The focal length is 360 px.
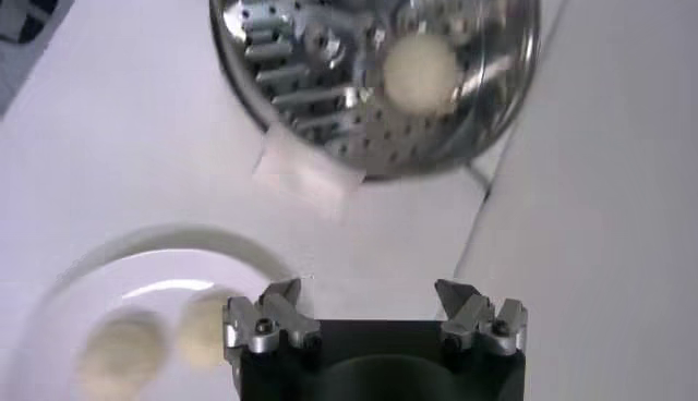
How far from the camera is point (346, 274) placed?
0.487 metres

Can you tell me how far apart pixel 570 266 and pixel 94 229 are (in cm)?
68.9

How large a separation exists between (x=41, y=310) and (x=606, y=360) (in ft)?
2.765

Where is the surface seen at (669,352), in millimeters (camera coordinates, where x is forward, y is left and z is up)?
(685, -610, -290)

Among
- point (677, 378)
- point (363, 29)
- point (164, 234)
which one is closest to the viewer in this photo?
point (363, 29)

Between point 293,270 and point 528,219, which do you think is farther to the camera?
point 528,219

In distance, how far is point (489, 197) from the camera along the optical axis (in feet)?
1.835

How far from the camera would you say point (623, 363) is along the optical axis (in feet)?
2.119

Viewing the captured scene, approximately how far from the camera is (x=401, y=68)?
1.183ft

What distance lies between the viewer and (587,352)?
0.611 m

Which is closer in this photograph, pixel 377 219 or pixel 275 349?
pixel 275 349

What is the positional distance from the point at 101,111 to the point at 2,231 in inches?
6.24

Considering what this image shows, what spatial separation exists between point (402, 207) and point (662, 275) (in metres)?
0.559

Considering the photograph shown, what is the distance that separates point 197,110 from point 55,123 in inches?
5.75

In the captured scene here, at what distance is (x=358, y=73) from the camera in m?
0.353

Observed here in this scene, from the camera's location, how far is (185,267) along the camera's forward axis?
16.32 inches

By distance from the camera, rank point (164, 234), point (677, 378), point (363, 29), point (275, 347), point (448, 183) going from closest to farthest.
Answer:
1. point (275, 347)
2. point (363, 29)
3. point (164, 234)
4. point (448, 183)
5. point (677, 378)

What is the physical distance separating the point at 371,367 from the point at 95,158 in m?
0.411

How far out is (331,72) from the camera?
34.5 cm

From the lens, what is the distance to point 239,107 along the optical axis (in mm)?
445

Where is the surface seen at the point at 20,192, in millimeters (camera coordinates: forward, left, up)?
(375, 352, 10)

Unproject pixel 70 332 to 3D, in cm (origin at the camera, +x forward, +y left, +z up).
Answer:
(38.4, 30.7, -14.2)

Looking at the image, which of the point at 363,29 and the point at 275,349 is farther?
the point at 363,29
